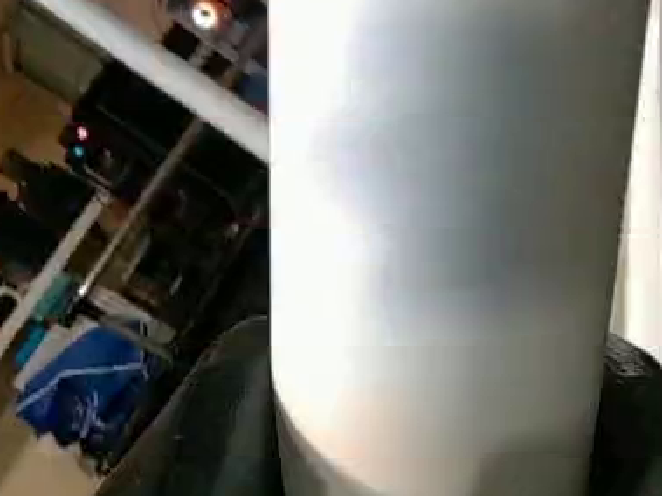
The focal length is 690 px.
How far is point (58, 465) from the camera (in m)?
1.654
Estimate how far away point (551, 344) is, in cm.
7.0
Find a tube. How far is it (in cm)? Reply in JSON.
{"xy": [460, 9], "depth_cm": 5.8}
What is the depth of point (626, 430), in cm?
7.9
